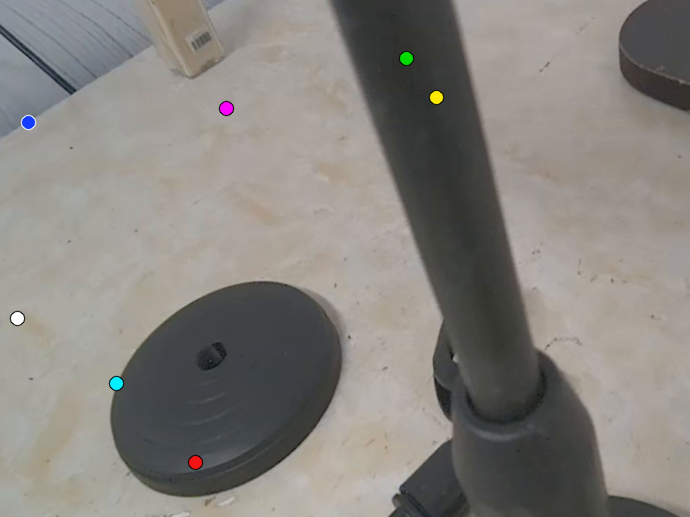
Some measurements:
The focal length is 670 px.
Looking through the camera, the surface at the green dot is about 66 mm away.
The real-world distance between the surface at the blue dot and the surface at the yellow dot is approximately 663 mm.
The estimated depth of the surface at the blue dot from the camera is 662 mm.
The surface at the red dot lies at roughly 302 mm from the camera.
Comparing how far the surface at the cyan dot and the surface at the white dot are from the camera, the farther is the surface at the white dot.
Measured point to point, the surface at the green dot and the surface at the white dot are 431 mm apart.
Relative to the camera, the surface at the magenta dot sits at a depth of 562 mm.
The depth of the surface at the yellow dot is 68 mm.
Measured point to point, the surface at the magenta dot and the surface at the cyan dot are 253 mm apart.
